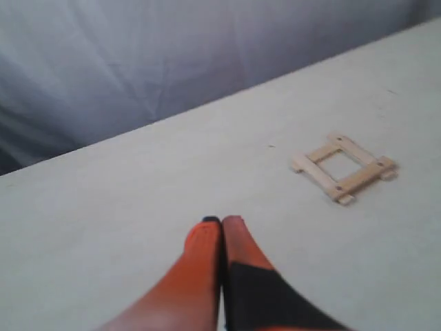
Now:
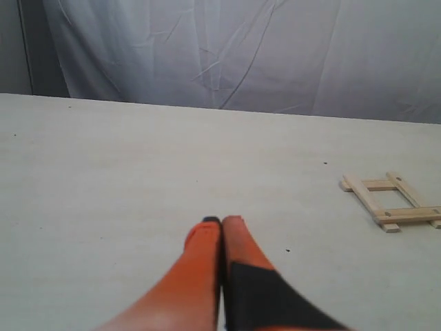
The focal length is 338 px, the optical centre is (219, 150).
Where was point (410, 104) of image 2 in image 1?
[333, 34]
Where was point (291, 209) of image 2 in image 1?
[253, 219]
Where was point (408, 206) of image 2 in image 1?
[356, 167]
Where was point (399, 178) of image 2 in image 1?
[339, 138]
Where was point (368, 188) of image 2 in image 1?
[315, 162]
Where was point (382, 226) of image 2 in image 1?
[338, 201]
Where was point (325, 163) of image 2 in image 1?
[270, 146]
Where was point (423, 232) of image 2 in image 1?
[374, 189]
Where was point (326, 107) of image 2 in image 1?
[256, 68]
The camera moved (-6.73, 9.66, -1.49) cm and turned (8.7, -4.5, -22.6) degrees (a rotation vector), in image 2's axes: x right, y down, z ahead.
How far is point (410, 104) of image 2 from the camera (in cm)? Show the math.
Match in image 1: (333, 34)
Lens distortion: small
Without the rotation = (333, 34) rotated by (-8.7, 4.5, 22.6) degrees = (386, 142)
Parallax in y = 142 - 104 = 38 px
Pixels from centre = 142 - 150 = -8 px
Depth = (focal length × move down - pixels from centre × move ahead) / parallax = (338 × 9.66 - (-8) × (-1.49)) / 38 = (3265.08 - 11.92) / 38 = 3253.16 / 38 = 85.6 cm
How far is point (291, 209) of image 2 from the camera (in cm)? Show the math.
Match in image 1: (253, 219)
Lens distortion: small
Without the rotation = (253, 219) rotated by (-8.7, 4.5, 22.6) degrees = (240, 288)
Parallax in y = 288 - 209 = 79 px
Pixels from centre = 288 - 150 = 138 px
Depth = (focal length × move down - pixels from centre × move ahead) / parallax = (338 × 9.66 - 138 × (-1.49)) / 79 = (3265.08 - (-205.62)) / 79 = 3470.7 / 79 = 43.9 cm
